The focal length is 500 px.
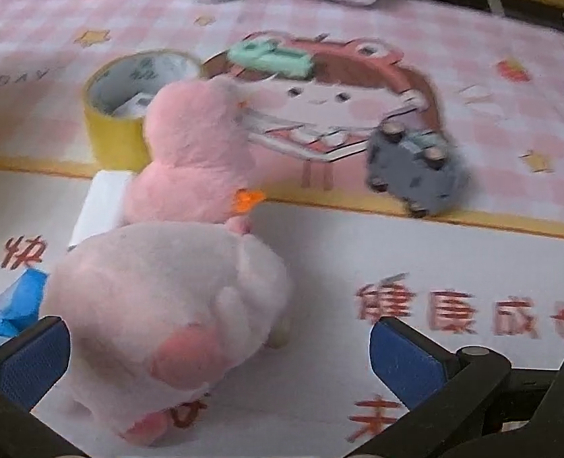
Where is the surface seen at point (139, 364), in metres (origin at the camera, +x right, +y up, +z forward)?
(-0.044, -0.043, 0.152)

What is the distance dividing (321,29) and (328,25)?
0.015m

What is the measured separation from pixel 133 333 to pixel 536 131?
1.152 ft

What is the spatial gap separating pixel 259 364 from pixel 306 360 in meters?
0.022

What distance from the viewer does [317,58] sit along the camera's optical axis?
1.365 feet

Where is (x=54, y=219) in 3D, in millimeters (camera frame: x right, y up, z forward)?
(-134, 5, 277)

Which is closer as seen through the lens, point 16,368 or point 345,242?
point 16,368

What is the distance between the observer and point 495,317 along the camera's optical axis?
25.0 cm

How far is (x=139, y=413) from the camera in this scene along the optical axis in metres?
0.177

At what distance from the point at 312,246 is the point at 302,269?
16 millimetres

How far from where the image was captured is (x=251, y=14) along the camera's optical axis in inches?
18.58

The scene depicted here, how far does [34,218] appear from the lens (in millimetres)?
277

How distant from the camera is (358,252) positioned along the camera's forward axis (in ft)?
0.903

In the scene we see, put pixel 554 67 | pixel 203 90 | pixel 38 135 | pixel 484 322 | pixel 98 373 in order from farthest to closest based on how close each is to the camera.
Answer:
pixel 554 67 → pixel 38 135 → pixel 484 322 → pixel 203 90 → pixel 98 373

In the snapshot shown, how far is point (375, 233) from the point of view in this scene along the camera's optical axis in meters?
0.285

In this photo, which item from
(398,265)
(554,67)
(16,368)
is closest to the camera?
(16,368)

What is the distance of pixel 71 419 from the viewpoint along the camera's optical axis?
0.199 meters

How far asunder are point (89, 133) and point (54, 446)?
279 mm

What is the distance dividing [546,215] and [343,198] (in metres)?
0.141

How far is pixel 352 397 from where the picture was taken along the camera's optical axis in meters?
0.219

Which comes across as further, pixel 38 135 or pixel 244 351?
pixel 38 135

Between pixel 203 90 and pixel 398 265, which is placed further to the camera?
pixel 398 265

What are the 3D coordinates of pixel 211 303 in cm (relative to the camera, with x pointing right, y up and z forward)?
(-2.3, -2.5, 16.7)
